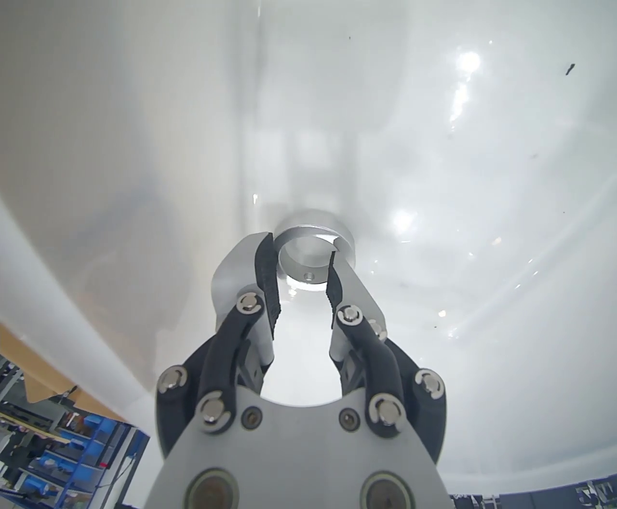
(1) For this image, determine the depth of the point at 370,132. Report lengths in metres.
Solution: 0.097 metres
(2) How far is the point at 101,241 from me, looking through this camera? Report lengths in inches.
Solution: 3.8 inches
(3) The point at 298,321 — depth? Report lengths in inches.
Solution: 7.5 inches
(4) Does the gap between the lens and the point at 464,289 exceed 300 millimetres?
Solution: No
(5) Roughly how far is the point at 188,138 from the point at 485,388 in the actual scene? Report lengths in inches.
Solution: 9.5 inches
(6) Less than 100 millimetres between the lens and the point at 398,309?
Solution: No
